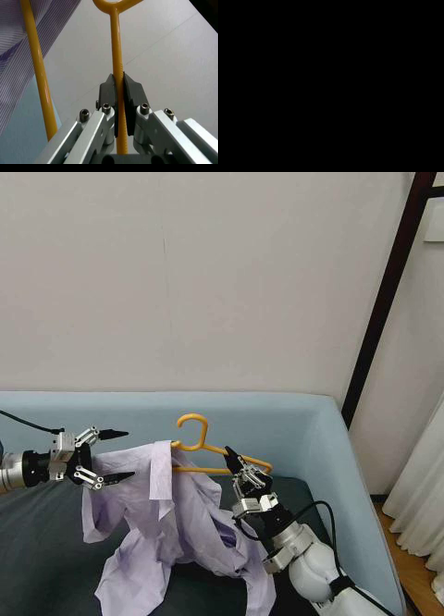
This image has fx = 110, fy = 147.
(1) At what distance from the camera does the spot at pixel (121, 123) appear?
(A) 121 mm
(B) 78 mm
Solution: A
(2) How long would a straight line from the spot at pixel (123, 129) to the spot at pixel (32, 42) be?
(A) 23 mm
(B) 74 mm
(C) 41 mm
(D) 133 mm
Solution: D
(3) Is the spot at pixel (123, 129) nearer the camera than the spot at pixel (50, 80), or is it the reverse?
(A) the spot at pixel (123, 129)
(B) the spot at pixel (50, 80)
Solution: A
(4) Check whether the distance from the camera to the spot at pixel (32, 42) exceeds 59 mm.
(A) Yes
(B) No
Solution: A
